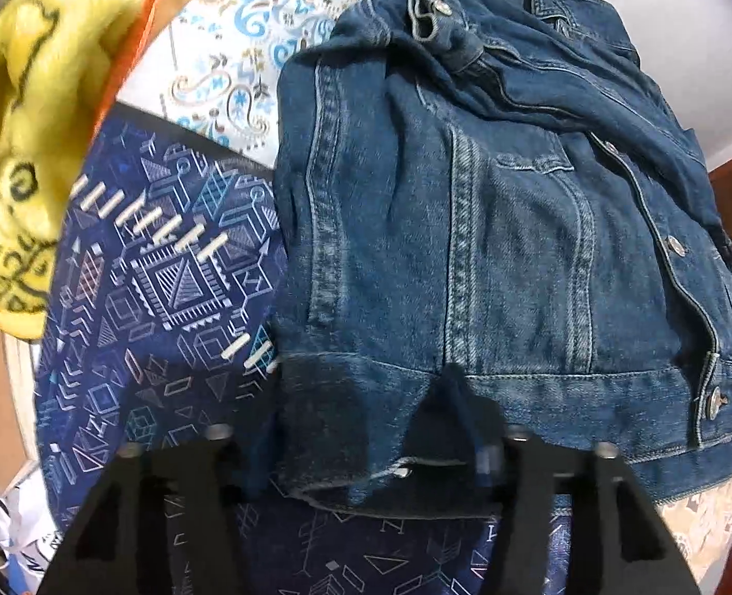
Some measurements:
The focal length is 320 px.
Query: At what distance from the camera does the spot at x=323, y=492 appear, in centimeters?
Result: It's about 9.6 cm away.
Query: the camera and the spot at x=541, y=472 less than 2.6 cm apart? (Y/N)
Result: N
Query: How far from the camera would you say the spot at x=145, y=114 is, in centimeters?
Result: 8.6 cm, roughly.
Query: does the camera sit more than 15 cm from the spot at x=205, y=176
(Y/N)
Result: N
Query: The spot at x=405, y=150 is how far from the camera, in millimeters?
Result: The camera is 128 mm from the spot at x=405, y=150.
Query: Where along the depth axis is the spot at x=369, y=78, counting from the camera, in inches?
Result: Roughly 5.2 in.
